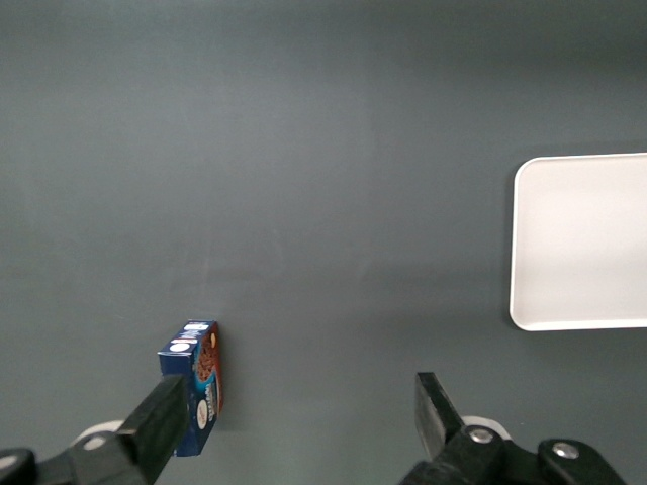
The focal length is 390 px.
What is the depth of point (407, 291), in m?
0.603
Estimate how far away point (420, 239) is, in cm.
58.9
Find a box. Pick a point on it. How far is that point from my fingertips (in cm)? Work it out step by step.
Where the fingertips would meet: pixel (297, 373), depth ≈ 16.3 cm
Box: pixel (192, 354), depth ≈ 52.5 cm
Forward = object depth - fingertip depth = 52.5 - 16.3 = 36.2 cm
Right of the fingertips ≈ -16.7 cm
Down from the fingertips ≈ 9.1 cm
Distance = √(forward² + right² + down²) = √(36.2² + (-16.7)² + 9.1²) = 40.9 cm
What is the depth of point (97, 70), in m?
0.551
